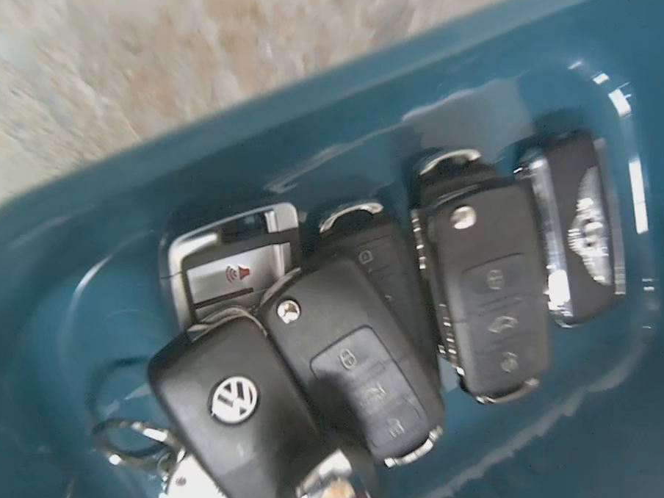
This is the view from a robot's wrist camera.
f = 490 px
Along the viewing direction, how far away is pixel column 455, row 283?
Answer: 5.5 inches from the camera.
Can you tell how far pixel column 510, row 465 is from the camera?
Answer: Pixel column 510, row 465 sits about 7.3 inches away.
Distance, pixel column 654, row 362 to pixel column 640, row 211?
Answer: Looks like 2.4 inches.
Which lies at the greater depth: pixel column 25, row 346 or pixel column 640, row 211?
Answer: It's pixel column 640, row 211.
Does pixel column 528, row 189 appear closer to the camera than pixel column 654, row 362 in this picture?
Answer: yes
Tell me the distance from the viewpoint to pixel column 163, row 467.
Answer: Maybe 5.8 inches.
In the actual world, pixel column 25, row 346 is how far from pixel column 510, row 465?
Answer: Around 6.6 inches, point to point.
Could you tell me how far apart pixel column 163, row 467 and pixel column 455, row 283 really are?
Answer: My estimate is 3.9 inches.
